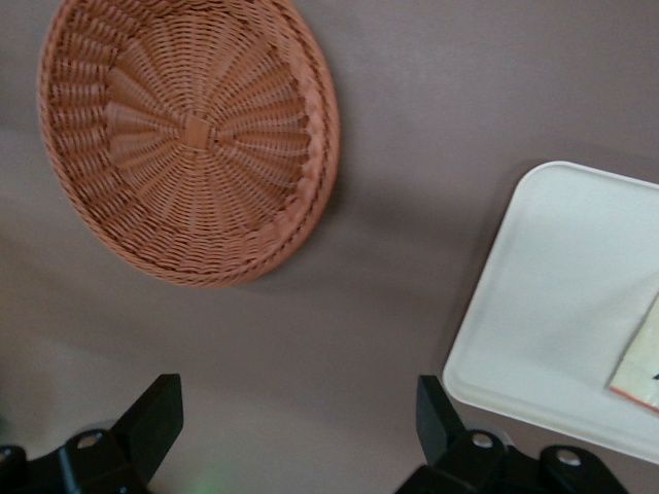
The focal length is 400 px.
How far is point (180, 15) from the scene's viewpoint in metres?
0.37

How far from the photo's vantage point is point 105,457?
9.7 centimetres

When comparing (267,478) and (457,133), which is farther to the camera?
(267,478)

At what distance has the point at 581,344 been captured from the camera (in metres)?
0.40

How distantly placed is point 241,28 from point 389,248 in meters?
0.25

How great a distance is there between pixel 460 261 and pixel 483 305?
51mm

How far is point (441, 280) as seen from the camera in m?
0.41

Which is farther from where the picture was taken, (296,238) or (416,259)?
(416,259)

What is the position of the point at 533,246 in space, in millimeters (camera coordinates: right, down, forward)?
(191, -6, 378)

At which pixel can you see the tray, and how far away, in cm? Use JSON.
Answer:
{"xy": [577, 310], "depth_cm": 38.7}

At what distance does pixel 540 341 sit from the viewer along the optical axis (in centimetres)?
40.4

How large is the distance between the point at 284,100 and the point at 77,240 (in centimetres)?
31.2

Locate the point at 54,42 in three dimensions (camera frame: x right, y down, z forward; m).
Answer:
(-0.247, -0.186, 0.353)

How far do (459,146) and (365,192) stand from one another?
97 millimetres

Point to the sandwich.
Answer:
(644, 355)

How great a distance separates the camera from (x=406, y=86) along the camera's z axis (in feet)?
1.18

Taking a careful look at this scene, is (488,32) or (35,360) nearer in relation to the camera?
(488,32)

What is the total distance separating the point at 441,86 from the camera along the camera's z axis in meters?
0.35

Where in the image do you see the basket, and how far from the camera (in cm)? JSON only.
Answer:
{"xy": [186, 135], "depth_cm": 40.0}

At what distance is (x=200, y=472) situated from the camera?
1.831ft
